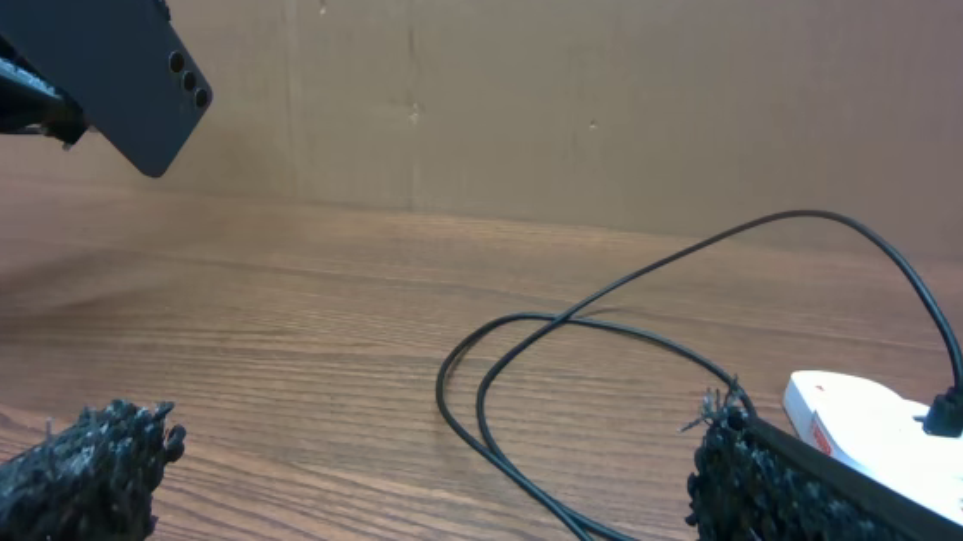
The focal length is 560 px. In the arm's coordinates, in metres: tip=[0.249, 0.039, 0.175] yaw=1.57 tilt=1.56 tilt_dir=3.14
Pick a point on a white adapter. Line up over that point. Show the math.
White adapter: at (851, 417)
Going straight down, the gripper lands: below the picture
Error right in the picture ≈ 0.217 m
Error up in the picture ≈ 0.149 m
Picture right, in the arm's axes = (cos(yaw), sin(yaw)) = (cos(1.57), sin(1.57)) = (0.001, 1.000)
Picture up, in the arm's axes = (-sin(yaw), cos(yaw)) = (-1.000, 0.001)
Move = error right × picture right + error up × picture up = 0.217 × (0.001, 1.000) + 0.149 × (-1.000, 0.001) = (-0.149, 0.217) m
Goal = tip + move = (0.249, 0.039) + (-0.149, 0.217) = (0.100, 0.256) m
Distance to move = √((-0.149)² + 0.217²) = 0.263 m
Lined up to begin with (within 0.02 m)? 0.263 ≥ 0.02, so no
